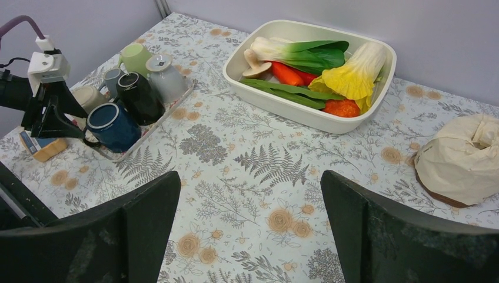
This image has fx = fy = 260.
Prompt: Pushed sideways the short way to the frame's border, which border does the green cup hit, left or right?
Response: Left.

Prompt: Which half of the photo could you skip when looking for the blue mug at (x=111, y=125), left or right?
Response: Right.

